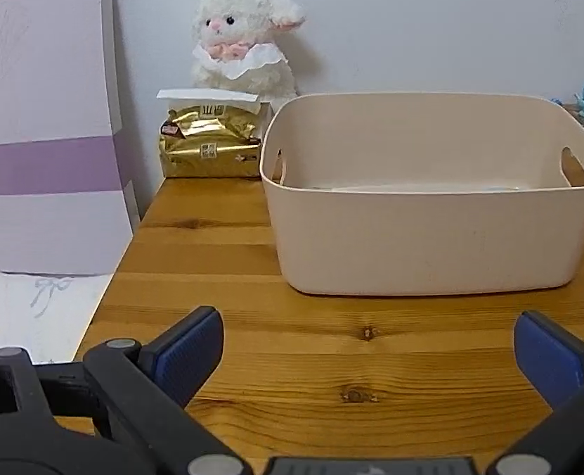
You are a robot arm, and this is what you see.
**Estimate depth: point <235, 181>. Roughly is fine. Tell me briefly.**
It's about 65 centimetres away.

**Answer this for the image: point <541, 60> closer to the camera than point <296, 214>?**
no

**Estimate how far from the lens point <320, 188> is. Roughly is fine. Tell me briefly.**
The camera is 59 centimetres from point <320, 188>.

**How long would a straight line from point <235, 181> to point <46, 178> be? Roughly is fine. Tell me briefly.**
Roughly 39 centimetres in a straight line.

**Check: point <46, 178> nearer than 200 centimetres to camera?**
yes

**Find the depth of point <325, 265>. Roughly is fine. Tell me briefly.**
Estimated at 43 centimetres.

